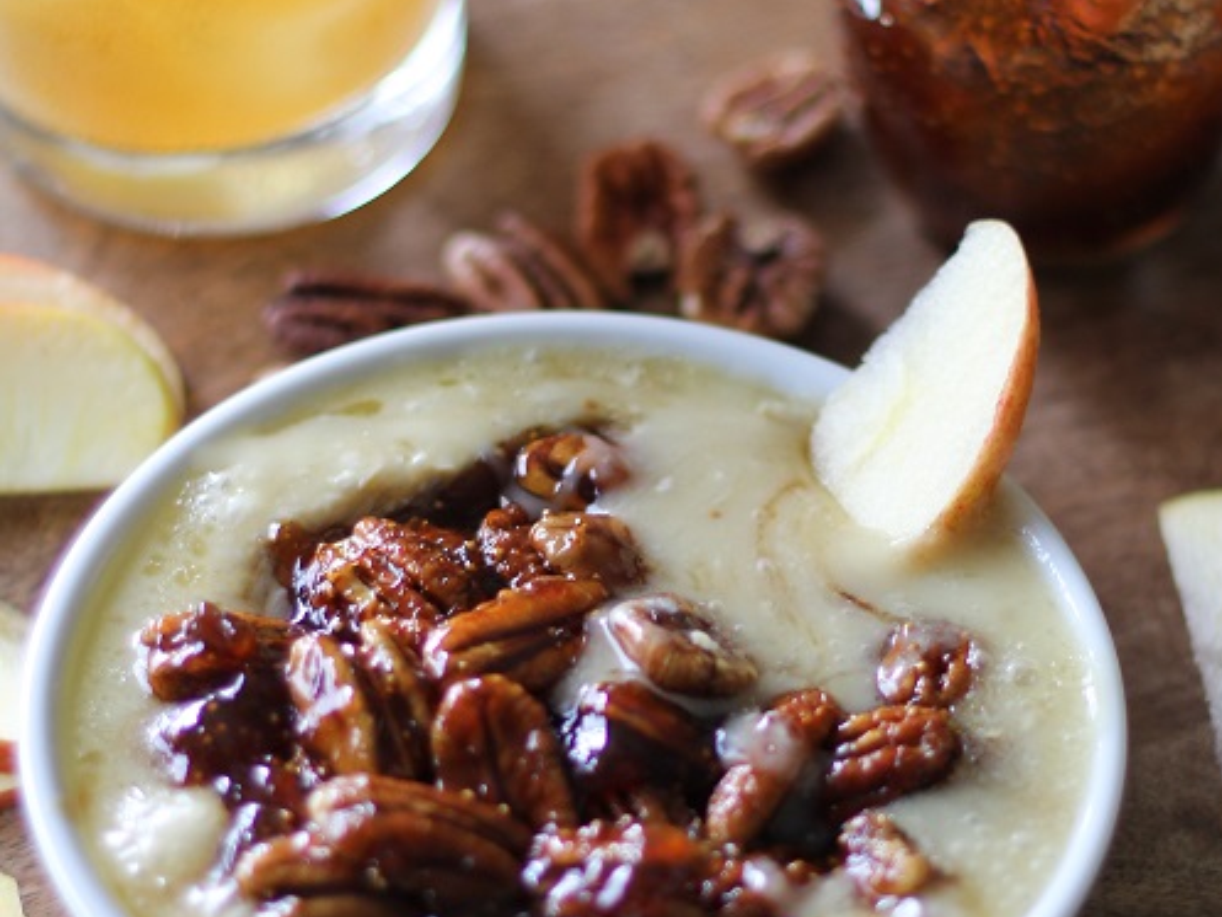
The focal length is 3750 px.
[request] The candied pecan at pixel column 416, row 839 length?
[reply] In real life, the candied pecan at pixel column 416, row 839 is about 2.9 centimeters long.
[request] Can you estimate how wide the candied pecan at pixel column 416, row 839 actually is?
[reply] To fit around the candied pecan at pixel column 416, row 839, the fingers should spread 1.4 centimeters.
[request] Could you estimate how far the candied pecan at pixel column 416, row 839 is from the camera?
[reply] Along the camera's viewing axis, the candied pecan at pixel column 416, row 839 is 49.4 centimeters out.
